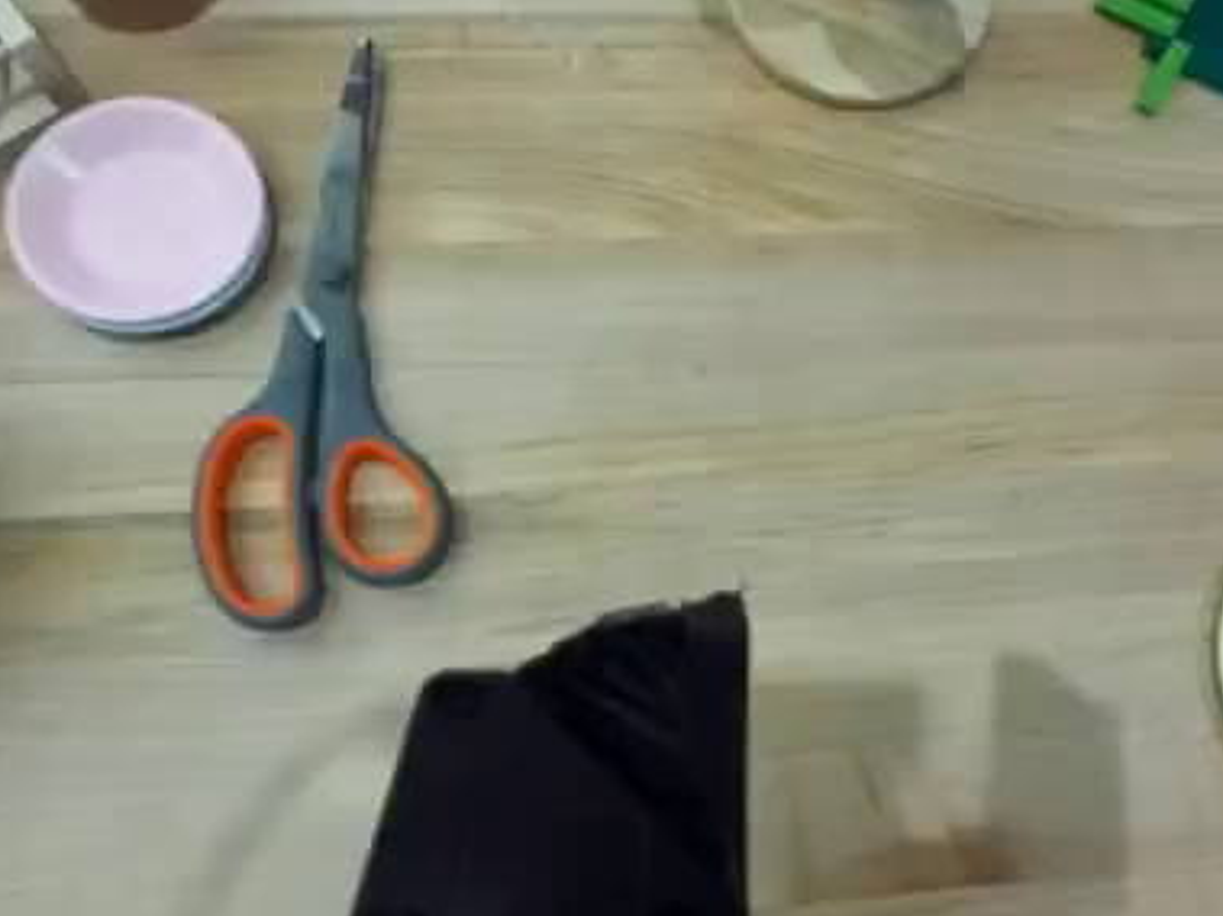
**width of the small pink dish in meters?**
0.084 m

